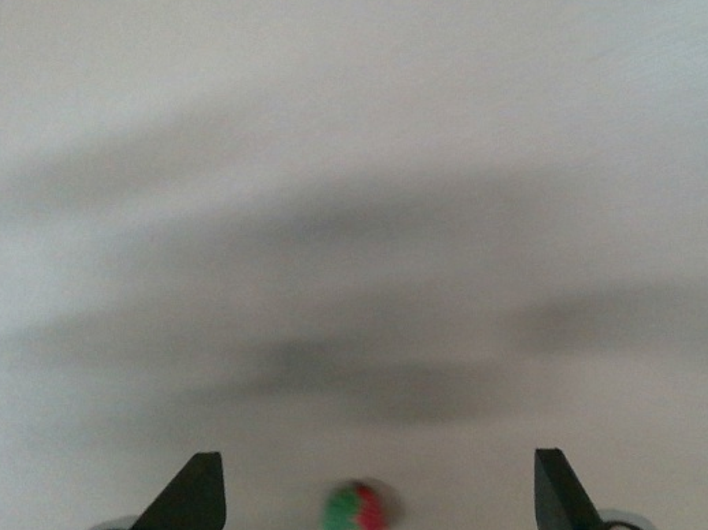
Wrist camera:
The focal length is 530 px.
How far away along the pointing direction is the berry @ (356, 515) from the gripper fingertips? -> 10.1 centimetres or so.
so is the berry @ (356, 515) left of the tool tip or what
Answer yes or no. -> yes
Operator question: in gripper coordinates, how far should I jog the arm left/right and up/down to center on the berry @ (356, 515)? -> The gripper should go 1.9 centimetres to the left and 8.3 centimetres down.
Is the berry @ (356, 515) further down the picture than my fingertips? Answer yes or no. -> Yes.
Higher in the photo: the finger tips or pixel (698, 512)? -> In the photo, the finger tips appear higher than pixel (698, 512).
